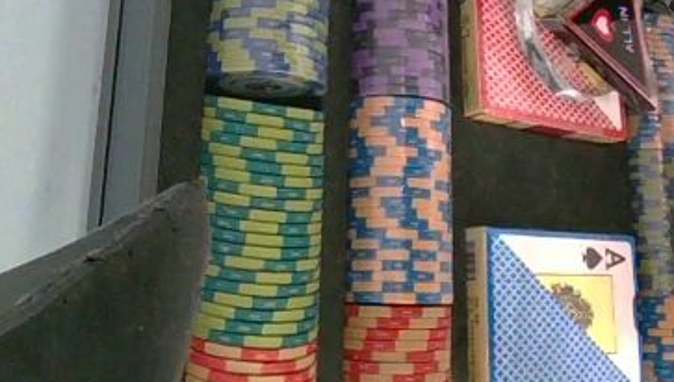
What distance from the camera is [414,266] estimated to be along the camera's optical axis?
0.26 metres

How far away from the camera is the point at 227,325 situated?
0.742 feet

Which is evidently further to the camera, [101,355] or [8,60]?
[8,60]

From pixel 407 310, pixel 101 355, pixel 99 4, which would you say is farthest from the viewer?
pixel 99 4

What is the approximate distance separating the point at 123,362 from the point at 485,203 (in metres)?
0.20

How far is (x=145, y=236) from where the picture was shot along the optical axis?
124 millimetres

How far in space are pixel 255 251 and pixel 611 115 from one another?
185 millimetres

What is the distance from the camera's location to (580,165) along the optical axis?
0.33 metres

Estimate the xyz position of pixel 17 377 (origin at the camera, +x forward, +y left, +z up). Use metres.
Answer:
(0.090, 0.033, -0.019)

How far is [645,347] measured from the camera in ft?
1.12

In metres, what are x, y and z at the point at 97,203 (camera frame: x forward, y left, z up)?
(0.258, 0.072, -0.003)

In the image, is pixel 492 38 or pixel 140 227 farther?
pixel 492 38

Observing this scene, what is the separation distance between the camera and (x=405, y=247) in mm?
257

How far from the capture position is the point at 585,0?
1.039 feet

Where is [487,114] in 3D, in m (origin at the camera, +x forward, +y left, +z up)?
(0.297, -0.057, 0.029)

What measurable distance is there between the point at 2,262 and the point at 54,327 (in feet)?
0.56

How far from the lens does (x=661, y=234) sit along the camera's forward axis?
0.35 metres

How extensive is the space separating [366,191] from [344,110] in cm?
2.8

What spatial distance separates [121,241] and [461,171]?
192 millimetres

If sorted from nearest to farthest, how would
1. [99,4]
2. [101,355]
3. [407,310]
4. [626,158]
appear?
[101,355] < [407,310] < [99,4] < [626,158]

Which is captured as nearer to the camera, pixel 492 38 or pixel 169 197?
pixel 169 197

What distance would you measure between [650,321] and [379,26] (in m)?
0.18

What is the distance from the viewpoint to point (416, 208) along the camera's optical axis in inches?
10.19
